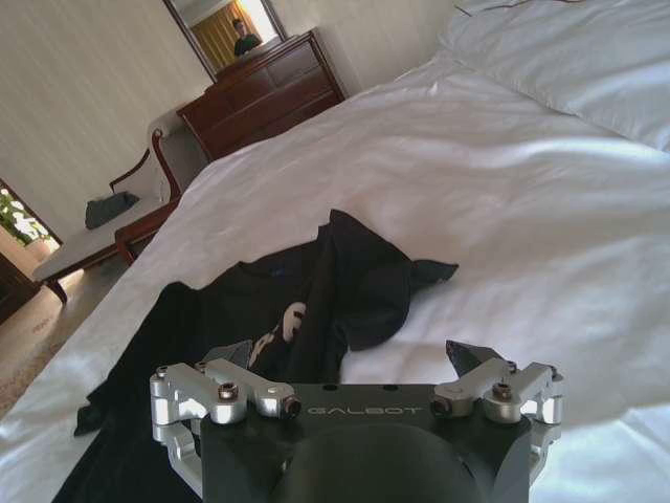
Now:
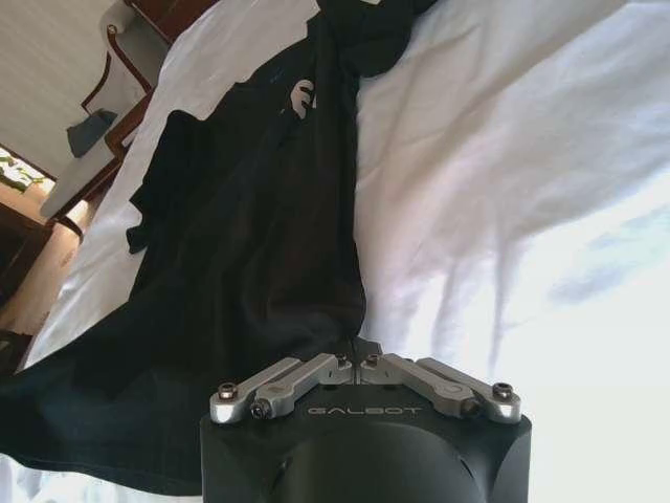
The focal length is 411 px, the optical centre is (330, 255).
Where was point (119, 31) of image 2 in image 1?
[164, 135]
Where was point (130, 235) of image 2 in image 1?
[81, 415]
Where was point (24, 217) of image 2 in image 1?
[16, 270]
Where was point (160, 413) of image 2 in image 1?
out of view
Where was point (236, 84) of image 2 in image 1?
[239, 263]
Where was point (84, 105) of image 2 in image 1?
[112, 184]
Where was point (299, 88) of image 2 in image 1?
[293, 313]
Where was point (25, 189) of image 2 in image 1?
[30, 242]
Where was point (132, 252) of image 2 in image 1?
[78, 433]
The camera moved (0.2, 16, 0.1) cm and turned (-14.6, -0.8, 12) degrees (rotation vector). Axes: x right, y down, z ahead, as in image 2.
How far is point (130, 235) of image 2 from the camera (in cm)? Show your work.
Match in image 1: (81, 415)
Lens distortion: small
Corrected for the turn = (81, 415) rotated by (14.6, 0.8, -12) degrees = (132, 346)
Parallax in y = 346 − 235 = 111 px
Pixels from centre = 346 − 255 = 91 px
Depth = (focal length × move down − pixels from centre × move ahead) / parallax = (411 × 16 − 91 × 0.1) / 111 = (6576 − 9.1) / 111 = 6566.9 / 111 = 59.2 cm
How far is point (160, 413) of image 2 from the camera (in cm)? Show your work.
Match in image 1: out of view, so can't triangulate
Depth by eye ≈ 30.8 cm
